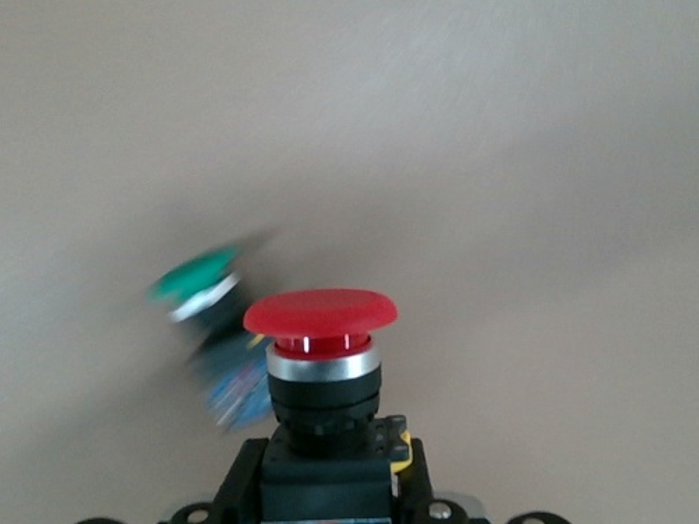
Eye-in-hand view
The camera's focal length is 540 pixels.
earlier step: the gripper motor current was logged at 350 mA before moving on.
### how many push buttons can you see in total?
two

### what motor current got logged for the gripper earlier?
350 mA

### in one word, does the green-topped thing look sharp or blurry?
blurry

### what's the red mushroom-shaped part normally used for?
stopping a machine in an emergency

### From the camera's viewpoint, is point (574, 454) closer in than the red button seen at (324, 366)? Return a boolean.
false

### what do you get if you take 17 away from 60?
60 minus 17 is 43.

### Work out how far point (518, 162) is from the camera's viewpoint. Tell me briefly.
Approximately 0.261m.

